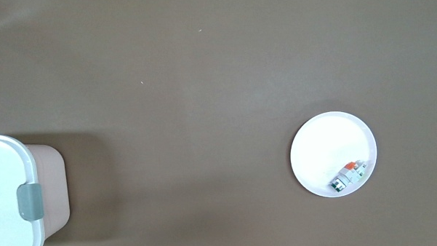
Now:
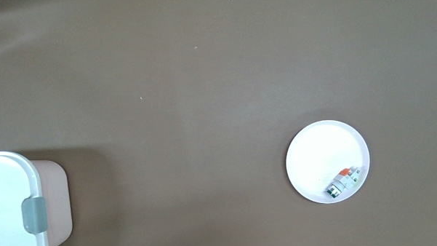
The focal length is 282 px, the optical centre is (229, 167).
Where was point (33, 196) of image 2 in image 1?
[28, 182]
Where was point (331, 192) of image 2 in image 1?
[336, 186]
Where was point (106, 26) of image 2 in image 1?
[106, 4]
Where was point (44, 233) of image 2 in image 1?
[40, 221]
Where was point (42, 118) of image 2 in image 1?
[39, 100]
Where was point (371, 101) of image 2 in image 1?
[381, 93]
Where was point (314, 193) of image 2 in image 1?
[318, 187]
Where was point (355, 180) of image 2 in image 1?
[360, 174]
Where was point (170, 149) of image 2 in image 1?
[171, 137]
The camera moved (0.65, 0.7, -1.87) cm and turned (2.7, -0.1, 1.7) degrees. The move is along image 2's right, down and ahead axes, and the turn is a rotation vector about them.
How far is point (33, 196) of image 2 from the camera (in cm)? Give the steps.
Same point in image 1: (28, 182)
Lens distortion: small
Corrected for the turn = (28, 182) rotated by (-2.7, 0.1, -1.7) degrees = (29, 201)
Disparity in y = 201 - 196 = 5 px, too small to triangulate
Estimated depth: about 50.6 cm
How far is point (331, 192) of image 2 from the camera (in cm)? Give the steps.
Same point in image 1: (336, 186)
Lens distortion: small
Corrected for the turn = (336, 186) rotated by (-2.7, 0.1, -1.7) degrees = (338, 196)
Disparity in x = 338 - 331 = 7 px, too small to triangulate
Estimated depth: about 61.7 cm
